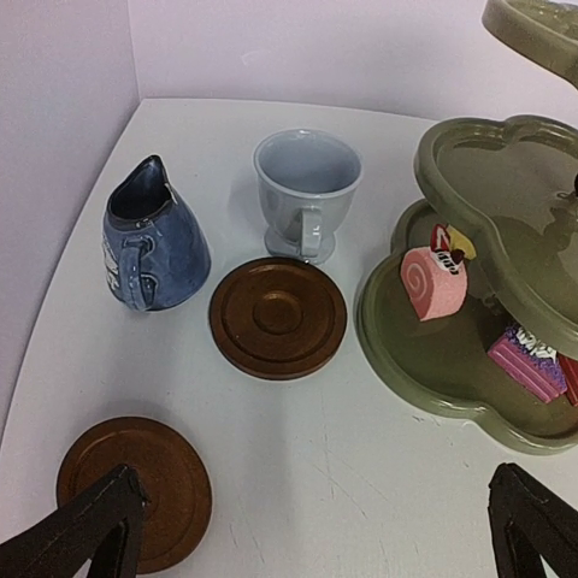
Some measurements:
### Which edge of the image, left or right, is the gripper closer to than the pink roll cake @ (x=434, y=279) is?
left

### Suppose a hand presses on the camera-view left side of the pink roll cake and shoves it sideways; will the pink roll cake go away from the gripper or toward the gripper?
away from the gripper

